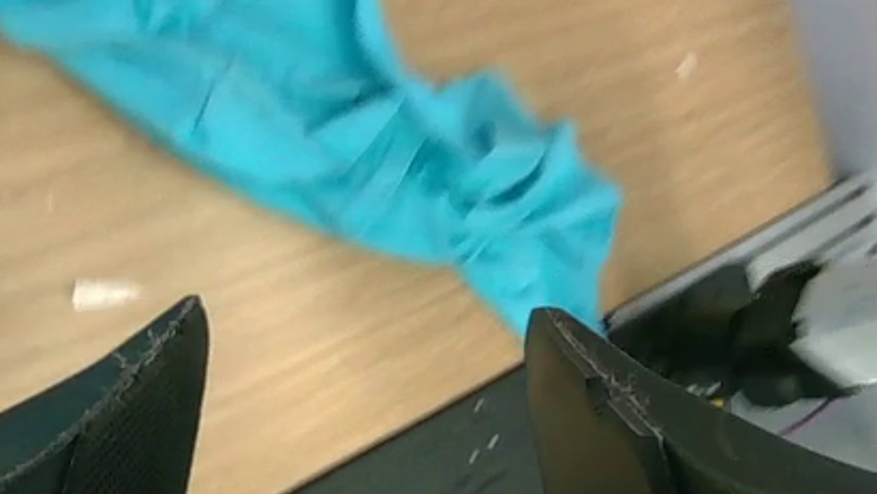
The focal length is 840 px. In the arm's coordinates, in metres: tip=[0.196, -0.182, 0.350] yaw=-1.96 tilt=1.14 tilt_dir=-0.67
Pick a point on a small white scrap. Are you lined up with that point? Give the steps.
Small white scrap: at (93, 294)
Where the gripper would land, going straight down: (48, 347)
Offset right in the image ~ 0.020 m
Offset up in the image ~ 0.028 m
Image right, in the arm's axes = (cos(yaw), sin(yaw)) = (cos(-1.96), sin(-1.96)) = (-0.379, -0.925)
Image up, in the arm's axes = (-sin(yaw), cos(yaw)) = (0.925, -0.379)
Move = offset right * image right + offset up * image up = 0.020 * (-0.379, -0.925) + 0.028 * (0.925, -0.379) = (0.018, -0.029) m
New position = tip + move = (0.196, -0.182) + (0.018, -0.029) = (0.214, -0.211) m
Length of the move = sqrt(0.018**2 + (-0.029)**2) = 0.034 m
Lined up (within 0.02 m)? 0.034 >= 0.02, so no
